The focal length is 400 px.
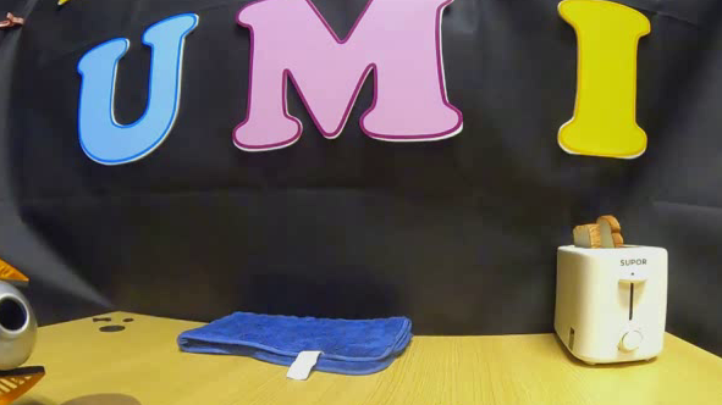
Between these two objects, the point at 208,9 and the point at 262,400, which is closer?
the point at 262,400

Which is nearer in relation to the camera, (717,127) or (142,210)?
(717,127)

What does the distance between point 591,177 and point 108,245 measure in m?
0.97

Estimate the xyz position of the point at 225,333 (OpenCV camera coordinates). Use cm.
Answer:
(-23.2, 23.9, 59.2)

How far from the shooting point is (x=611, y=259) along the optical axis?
1.280ft

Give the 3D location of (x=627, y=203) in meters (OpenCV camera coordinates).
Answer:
(0.437, -0.011, 0.541)

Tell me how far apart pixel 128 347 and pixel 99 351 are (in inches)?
2.34

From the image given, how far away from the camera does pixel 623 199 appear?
0.54 metres

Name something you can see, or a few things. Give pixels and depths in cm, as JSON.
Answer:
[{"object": "folded blue cloth", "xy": [295, 340], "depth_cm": 56.5}, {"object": "white toaster", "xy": [611, 301], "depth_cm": 38.4}]

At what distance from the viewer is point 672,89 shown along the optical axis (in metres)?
0.47

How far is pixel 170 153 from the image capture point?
2.254 ft

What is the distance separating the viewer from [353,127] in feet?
2.05

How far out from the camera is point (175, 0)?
0.65m

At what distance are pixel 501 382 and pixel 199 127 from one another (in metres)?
0.67

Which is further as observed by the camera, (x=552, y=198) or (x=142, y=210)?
(x=142, y=210)

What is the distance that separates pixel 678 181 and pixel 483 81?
1.226 ft

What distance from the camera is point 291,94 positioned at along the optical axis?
63.4 cm

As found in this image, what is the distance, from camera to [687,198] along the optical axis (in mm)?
477
